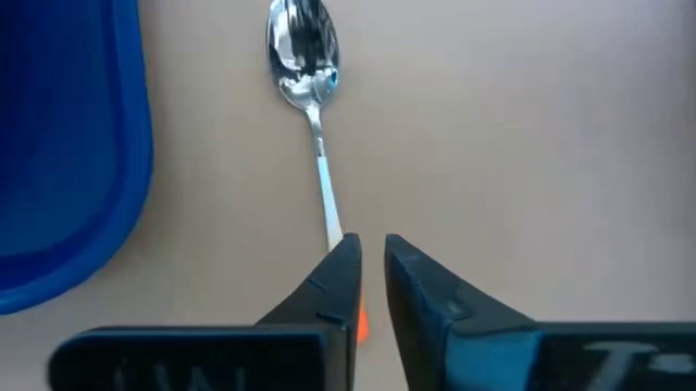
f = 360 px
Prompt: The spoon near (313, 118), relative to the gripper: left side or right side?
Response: Left

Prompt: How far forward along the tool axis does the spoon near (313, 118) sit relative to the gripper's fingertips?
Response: 86 mm

